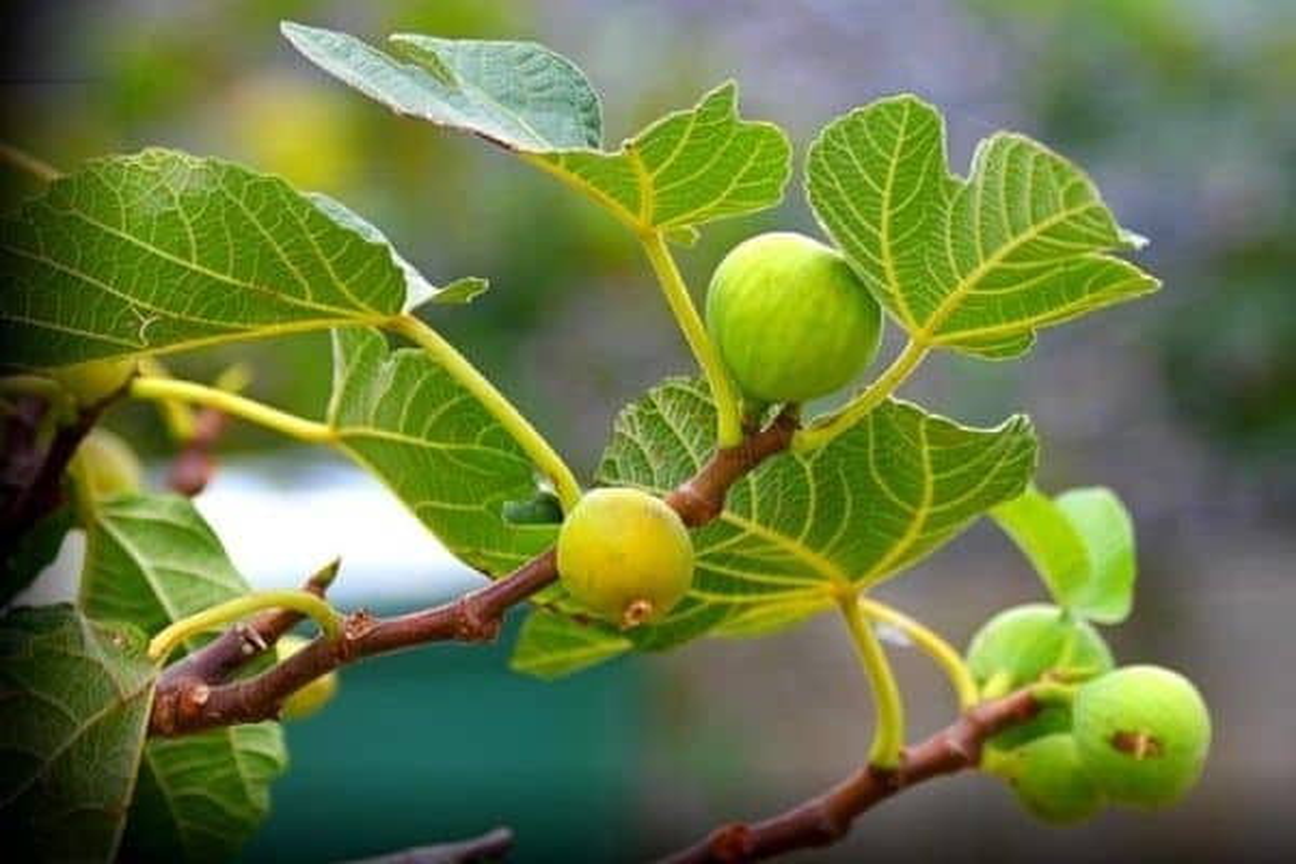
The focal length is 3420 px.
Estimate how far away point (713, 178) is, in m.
0.766
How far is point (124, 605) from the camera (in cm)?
93.6
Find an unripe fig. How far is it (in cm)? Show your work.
Position in the image: (791, 318)
Edge pixels: (720, 262), (858, 372)
Apparent span = √((858 − 720)² + (372 − 262)²) = 176 px
Physical span ≈ 3.9 cm
Distance from the camera = focal length × physical span / apparent span = 3420 × 3.9 / 176 = 75.8 cm
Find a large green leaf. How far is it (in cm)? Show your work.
Position in the image: (806, 510)
Edge pixels: (521, 640), (1031, 463)
Apparent span = √((1031 − 521)² + (640 − 463)²) = 540 px
Physical span ≈ 13.5 cm
Distance from the camera = focal length × physical span / apparent span = 3420 × 13.5 / 540 = 85.5 cm
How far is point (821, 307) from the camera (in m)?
0.759
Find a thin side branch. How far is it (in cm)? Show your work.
Position in the image: (454, 618)
Edge pixels: (150, 729), (791, 437)
Apparent span = √((791 − 150)² + (729 − 437)²) = 704 px
Physical span ≈ 15.9 cm
Distance from the camera = focal length × physical span / apparent span = 3420 × 15.9 / 704 = 77.2 cm
